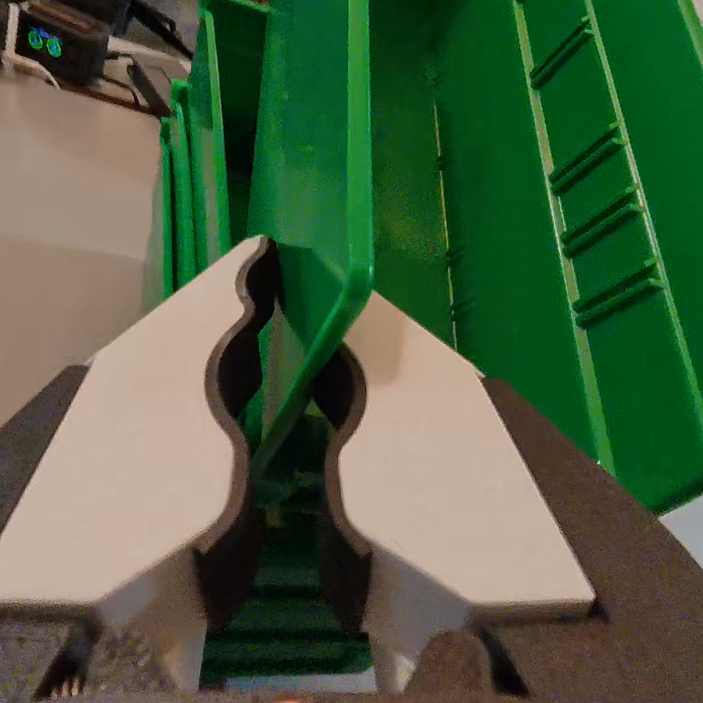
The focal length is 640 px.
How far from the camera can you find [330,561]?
7.8 cm

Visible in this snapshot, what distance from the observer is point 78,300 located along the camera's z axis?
38.2 cm

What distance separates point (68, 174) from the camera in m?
0.47

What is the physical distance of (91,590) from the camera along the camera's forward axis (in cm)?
6.5

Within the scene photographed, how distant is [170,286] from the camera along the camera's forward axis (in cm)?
23.6

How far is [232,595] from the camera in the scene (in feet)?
0.24

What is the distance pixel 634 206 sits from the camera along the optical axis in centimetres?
18.7
